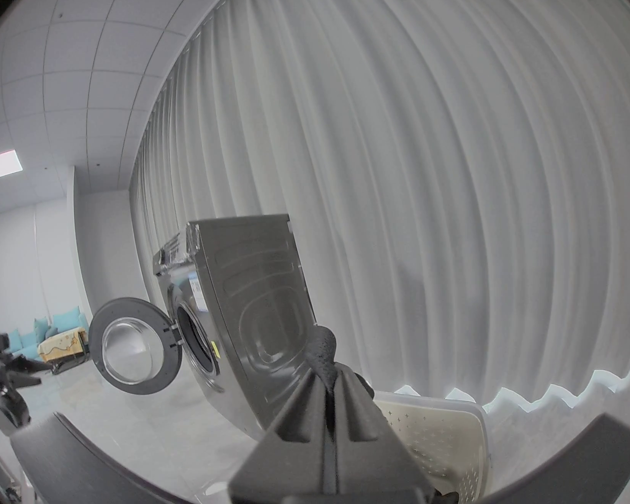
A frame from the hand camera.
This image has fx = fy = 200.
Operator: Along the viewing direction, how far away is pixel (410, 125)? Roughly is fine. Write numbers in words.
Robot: Nineteen inches
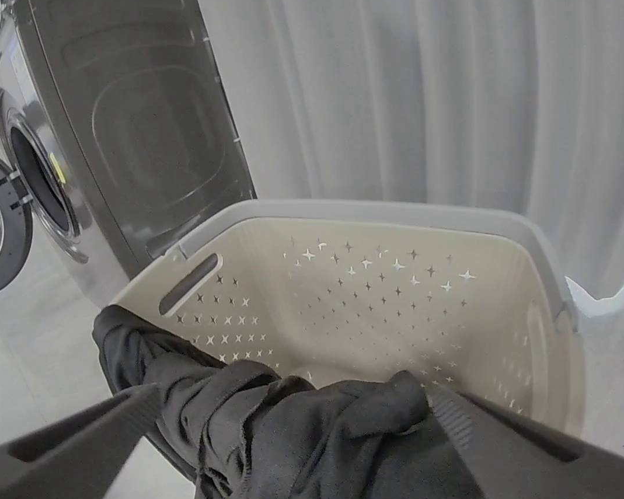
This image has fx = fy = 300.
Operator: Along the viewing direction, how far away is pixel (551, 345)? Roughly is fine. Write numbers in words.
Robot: Seven inches
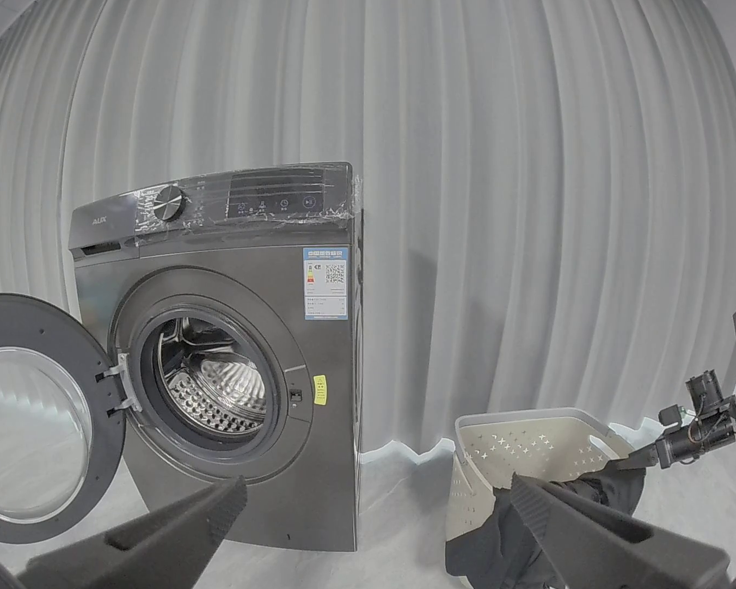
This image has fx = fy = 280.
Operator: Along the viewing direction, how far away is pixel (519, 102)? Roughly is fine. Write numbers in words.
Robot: Twenty-nine inches
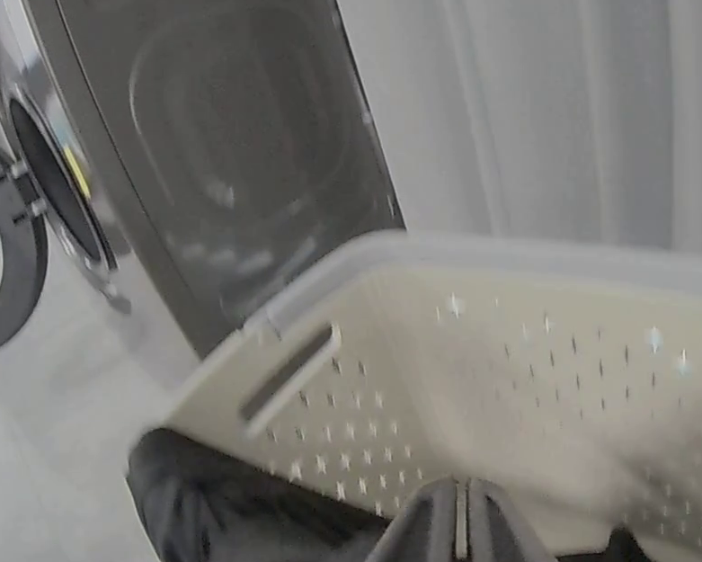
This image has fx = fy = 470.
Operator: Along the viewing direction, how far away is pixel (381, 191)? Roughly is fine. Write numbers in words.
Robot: Thirty inches
